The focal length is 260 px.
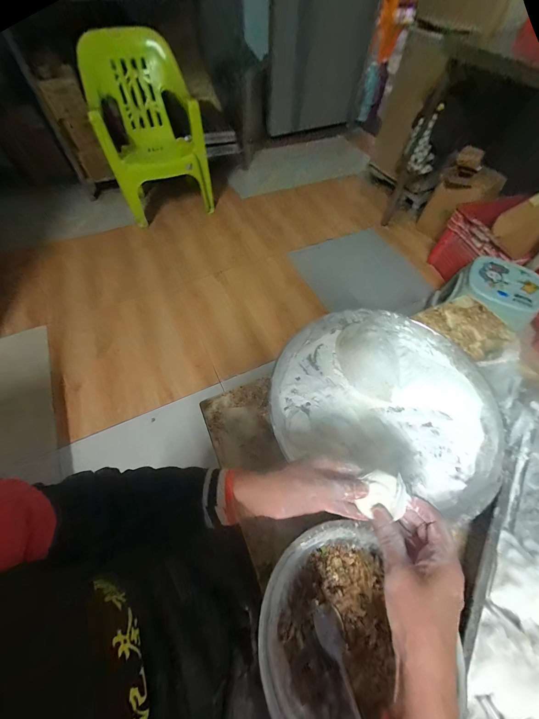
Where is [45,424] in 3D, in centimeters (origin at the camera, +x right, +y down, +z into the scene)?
(-100.6, 29.0, 117.5)

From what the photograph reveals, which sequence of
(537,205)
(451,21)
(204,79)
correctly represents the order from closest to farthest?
(537,205), (451,21), (204,79)

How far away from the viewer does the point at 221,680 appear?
0.34m

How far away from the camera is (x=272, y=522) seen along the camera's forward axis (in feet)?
1.34

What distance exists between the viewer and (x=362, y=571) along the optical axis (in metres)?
0.36

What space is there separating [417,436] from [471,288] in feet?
2.60

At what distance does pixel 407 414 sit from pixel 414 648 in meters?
0.34

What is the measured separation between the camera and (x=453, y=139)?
127.1 centimetres

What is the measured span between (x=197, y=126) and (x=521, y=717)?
197.6 centimetres

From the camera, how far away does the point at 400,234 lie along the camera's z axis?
158.3 cm

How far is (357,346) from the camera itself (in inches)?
19.68

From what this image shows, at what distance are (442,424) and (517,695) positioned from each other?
1.066ft

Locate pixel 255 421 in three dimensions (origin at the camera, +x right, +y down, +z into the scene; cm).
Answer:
(-2.6, 11.4, 48.4)

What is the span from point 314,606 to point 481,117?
191.2 cm

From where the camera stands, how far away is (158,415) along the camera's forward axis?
98.2cm

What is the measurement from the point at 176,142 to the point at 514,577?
2042 millimetres

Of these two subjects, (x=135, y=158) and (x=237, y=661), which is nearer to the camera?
(x=237, y=661)

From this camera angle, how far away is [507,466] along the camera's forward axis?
0.40 metres

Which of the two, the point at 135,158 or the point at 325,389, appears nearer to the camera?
the point at 325,389

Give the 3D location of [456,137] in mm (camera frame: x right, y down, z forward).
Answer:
(906, -1075, 1265)

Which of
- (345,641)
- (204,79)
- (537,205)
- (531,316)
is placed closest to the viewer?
(345,641)

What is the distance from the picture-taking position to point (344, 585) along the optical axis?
35.3 cm

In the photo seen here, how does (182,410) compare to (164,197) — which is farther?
(164,197)
